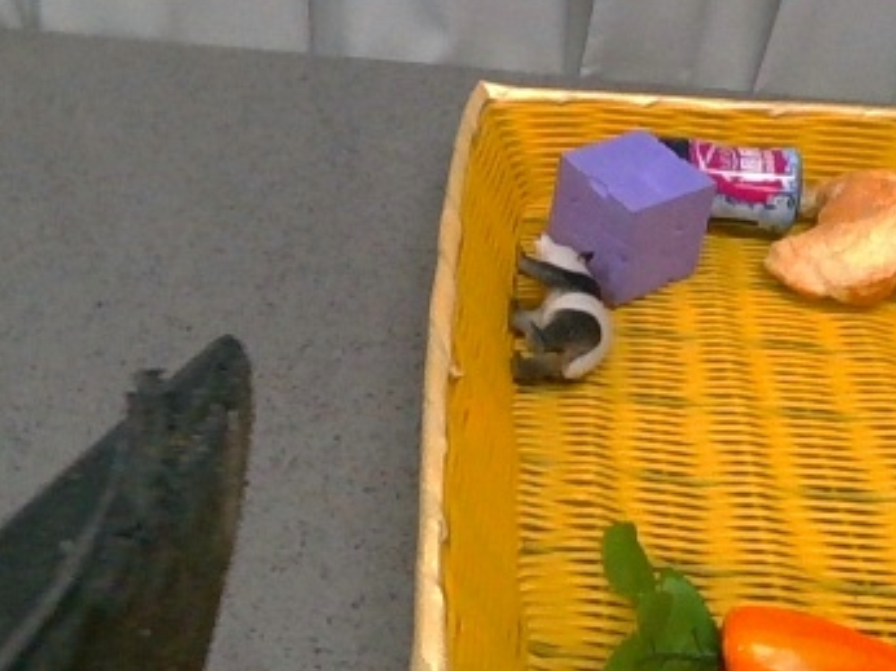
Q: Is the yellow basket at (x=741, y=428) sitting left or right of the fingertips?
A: right
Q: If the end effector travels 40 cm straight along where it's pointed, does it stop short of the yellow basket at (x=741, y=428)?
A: no
